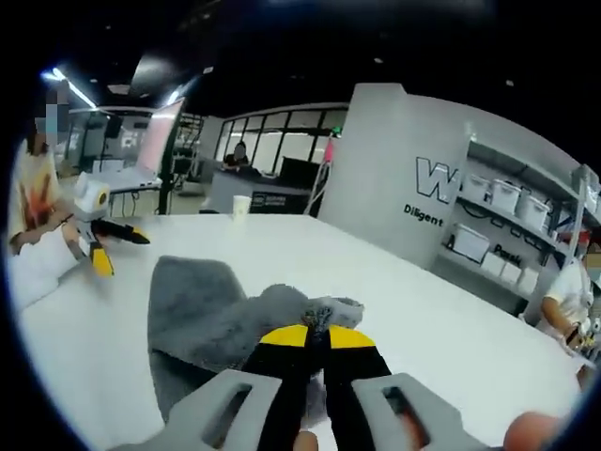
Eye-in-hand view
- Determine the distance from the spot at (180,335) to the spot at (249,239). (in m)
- 0.41m.
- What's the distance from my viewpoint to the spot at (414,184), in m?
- 2.17m.
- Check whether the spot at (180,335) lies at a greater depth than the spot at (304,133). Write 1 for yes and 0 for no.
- 0
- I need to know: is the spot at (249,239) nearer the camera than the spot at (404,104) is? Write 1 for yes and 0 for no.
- 1
